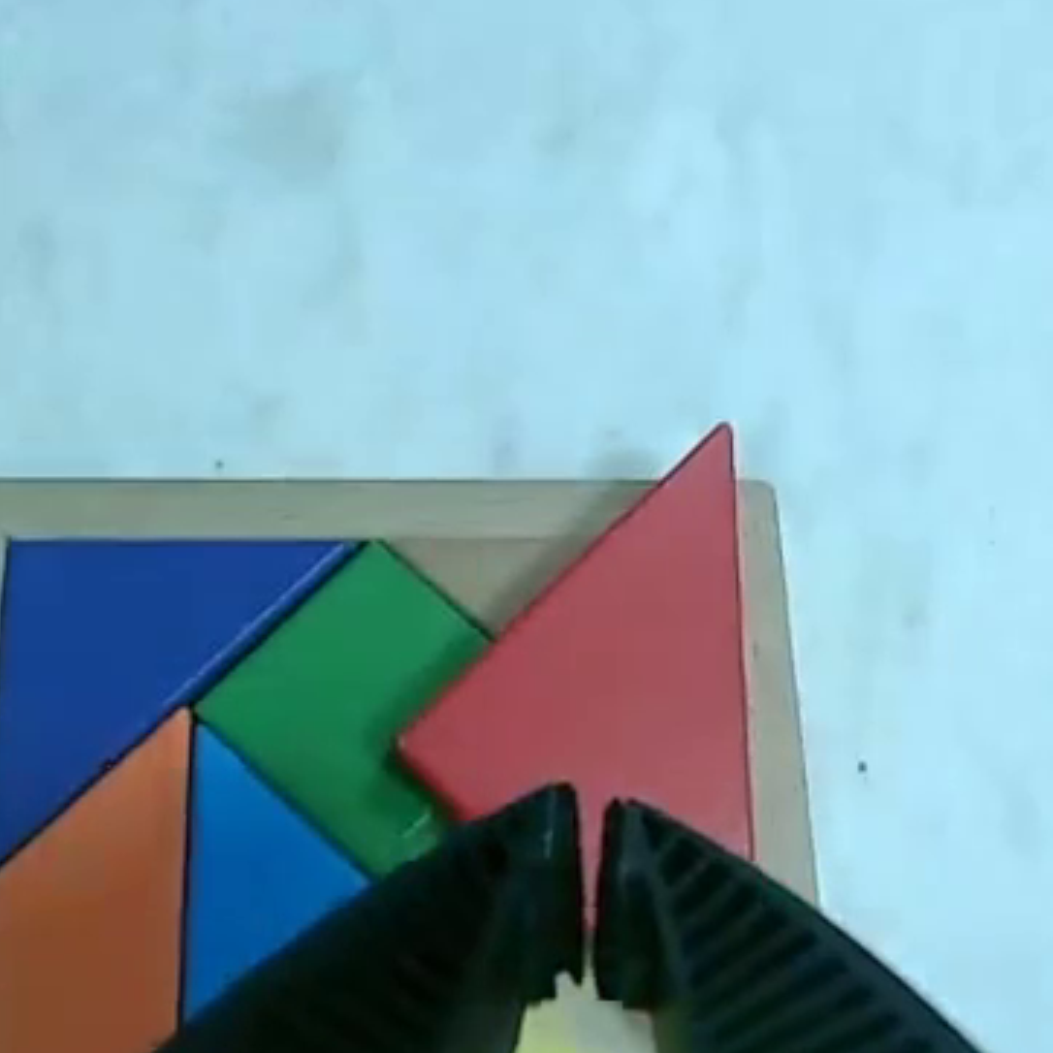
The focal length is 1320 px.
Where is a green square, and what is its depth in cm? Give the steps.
Pixel: (315, 702)
Endpoints: (290, 802), (465, 615)
Span in the image = sqrt((465 - 290)^2 + (802 - 615)^2) = 256 px
Physical span: about 3.6 cm
Depth = focal length * physical span / span in the image = 1320 * 3.6 / 256 = 18.6 cm
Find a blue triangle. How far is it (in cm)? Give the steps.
Pixel: (114, 629)
Endpoints: (21, 542), (168, 712)
Span in the image = sqrt((168 - 21)^2 + (712 - 542)^2) = 225 px
Physical span: about 3.2 cm
Depth = focal length * physical span / span in the image = 1320 * 3.2 / 225 = 18.8 cm
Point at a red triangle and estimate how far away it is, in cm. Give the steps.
Pixel: (612, 685)
Endpoints: (554, 583), (749, 778)
Span in the image = sqrt((749 - 554)^2 + (778 - 583)^2) = 276 px
Physical span: about 4.0 cm
Depth = focal length * physical span / span in the image = 1320 * 4.0 / 276 = 19.1 cm
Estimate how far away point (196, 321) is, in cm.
20.3
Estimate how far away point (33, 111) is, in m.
0.215
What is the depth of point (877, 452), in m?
0.209
